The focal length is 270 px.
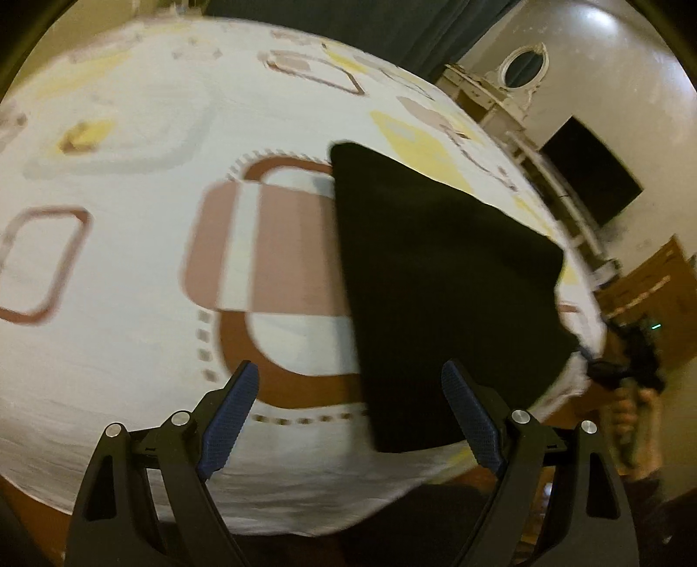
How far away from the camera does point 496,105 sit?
159.6 cm

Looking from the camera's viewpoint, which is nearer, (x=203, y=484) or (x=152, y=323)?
(x=203, y=484)

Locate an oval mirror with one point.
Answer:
(518,74)

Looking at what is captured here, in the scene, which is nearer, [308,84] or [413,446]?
[413,446]

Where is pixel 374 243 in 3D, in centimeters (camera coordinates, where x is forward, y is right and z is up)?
(19.1, 1.8, 3.5)

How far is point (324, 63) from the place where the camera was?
52.8 centimetres

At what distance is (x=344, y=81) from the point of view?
0.477 metres

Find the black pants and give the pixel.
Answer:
[435,279]

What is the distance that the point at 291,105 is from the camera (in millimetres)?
302

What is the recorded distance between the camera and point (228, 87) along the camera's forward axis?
10.68 inches

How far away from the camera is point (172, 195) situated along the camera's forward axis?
0.518 ft

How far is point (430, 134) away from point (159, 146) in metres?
0.518

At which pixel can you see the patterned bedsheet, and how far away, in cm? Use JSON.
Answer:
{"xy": [130, 261], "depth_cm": 12.2}

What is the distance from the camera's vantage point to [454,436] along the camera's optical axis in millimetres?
142

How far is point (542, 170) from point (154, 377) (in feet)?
7.188

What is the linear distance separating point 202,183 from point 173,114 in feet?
0.476

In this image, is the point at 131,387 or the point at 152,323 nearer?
the point at 131,387

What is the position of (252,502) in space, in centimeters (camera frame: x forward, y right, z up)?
(9.7, -5.0, -10.7)

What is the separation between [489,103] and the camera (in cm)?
162.6

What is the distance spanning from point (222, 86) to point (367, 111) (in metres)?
0.258

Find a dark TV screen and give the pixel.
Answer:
[593, 174]
